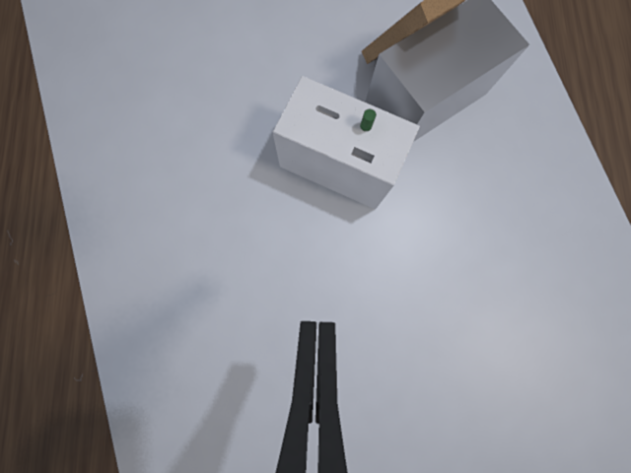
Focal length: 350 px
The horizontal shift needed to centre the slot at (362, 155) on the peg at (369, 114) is 0.018 meters.
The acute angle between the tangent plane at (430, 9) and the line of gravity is 65 deg.
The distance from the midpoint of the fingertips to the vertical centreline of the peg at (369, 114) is 0.113 meters.
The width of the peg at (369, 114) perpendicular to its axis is 0.007 meters.
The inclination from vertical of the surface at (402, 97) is 0 deg.
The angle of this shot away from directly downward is 10 deg.
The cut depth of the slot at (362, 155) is 0.010 meters.
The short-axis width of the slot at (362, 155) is 0.005 meters.
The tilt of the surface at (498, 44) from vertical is 90 deg.
